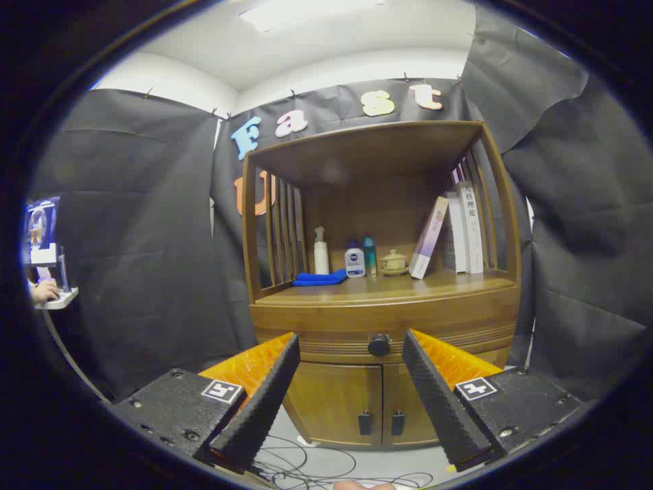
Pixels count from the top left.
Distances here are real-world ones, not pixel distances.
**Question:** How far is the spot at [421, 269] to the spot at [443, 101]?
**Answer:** 44.7 inches

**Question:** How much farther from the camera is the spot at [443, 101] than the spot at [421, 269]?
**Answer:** 13.3 inches

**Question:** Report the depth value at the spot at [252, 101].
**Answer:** 52.0 inches

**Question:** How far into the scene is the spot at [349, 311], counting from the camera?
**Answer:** 14.5 inches

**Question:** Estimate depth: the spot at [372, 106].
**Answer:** 38.0 inches

